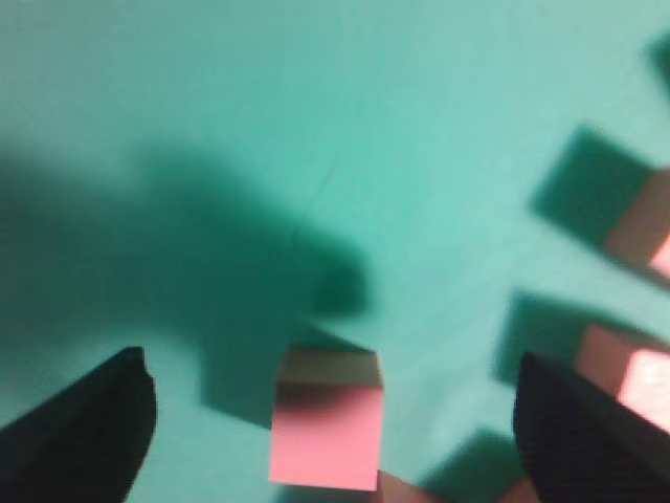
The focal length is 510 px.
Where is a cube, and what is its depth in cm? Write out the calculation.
Location: (326, 441)
Endpoints: (273, 409), (382, 420)
Span in pixels = √((382 - 273)² + (420 - 409)²) = 110 px
Actual span ≈ 2.8 cm
Distance from the camera = focal length × actual span / span in pixels = 510 × 2.8 / 110 = 13.0 cm
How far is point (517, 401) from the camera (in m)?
0.108
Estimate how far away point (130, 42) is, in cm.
16.4
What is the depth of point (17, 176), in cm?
16.8
